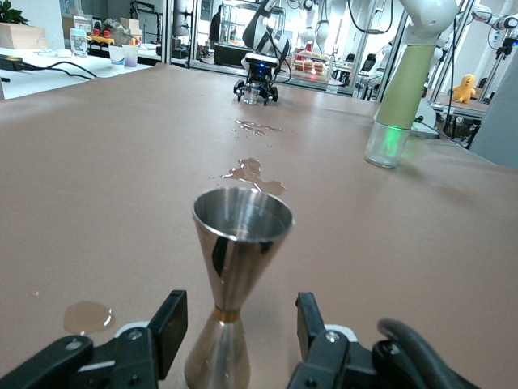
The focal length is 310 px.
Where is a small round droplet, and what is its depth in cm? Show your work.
Location: (88, 315)
Endpoints: (64, 317), (114, 317)
Span in pixels = 114 - 64 = 50 px
Actual span: about 3.2 cm
Depth = focal length * actual span / span in pixels = 310 * 3.2 / 50 = 19.8 cm
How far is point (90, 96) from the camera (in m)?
0.795
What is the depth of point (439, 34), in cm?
92.7
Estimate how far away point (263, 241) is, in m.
0.130
